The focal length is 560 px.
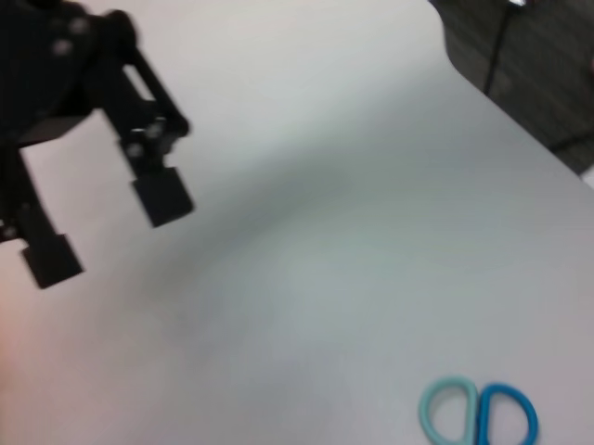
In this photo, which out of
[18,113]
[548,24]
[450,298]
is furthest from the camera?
[548,24]

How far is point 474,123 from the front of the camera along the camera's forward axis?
1.141 feet

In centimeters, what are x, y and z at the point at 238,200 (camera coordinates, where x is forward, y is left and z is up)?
(36.2, 3.3, 1.5)

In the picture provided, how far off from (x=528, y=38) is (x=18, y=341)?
45.53 inches

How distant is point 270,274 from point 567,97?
37.95 inches

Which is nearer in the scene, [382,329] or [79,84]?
[79,84]

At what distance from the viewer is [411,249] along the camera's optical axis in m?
0.320

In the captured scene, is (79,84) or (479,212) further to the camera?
(479,212)

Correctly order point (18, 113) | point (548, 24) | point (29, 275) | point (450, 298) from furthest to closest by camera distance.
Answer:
point (548, 24) → point (29, 275) → point (450, 298) → point (18, 113)

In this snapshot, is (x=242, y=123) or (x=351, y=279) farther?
(x=242, y=123)

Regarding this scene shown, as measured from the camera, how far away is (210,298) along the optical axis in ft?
1.099

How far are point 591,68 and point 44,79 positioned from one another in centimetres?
116.9

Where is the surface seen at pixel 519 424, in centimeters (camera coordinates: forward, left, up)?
(26.8, -10.7, -9.4)

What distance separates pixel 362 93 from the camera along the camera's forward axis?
1.242ft

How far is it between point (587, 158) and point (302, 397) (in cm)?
91.5

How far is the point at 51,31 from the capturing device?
18.4cm

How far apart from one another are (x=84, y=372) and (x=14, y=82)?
7.89 inches

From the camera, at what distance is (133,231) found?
369 mm

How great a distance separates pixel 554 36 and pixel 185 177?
1064mm

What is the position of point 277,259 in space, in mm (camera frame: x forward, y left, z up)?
(337, 8, -21)

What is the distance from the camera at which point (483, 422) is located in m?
0.268

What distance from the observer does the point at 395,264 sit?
318 millimetres

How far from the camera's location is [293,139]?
0.374 metres
